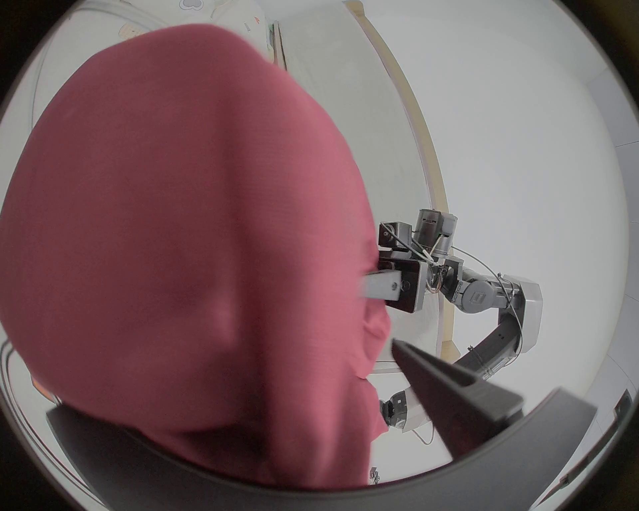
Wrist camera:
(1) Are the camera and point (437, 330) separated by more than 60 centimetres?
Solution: no
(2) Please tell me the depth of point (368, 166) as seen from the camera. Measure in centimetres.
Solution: about 37.3 centimetres
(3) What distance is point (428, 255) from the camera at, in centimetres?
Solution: about 19.9 centimetres
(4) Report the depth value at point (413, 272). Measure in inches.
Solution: about 5.6 inches
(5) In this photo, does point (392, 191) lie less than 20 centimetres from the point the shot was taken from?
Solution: no
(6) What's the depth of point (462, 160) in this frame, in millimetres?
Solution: about 420 millimetres
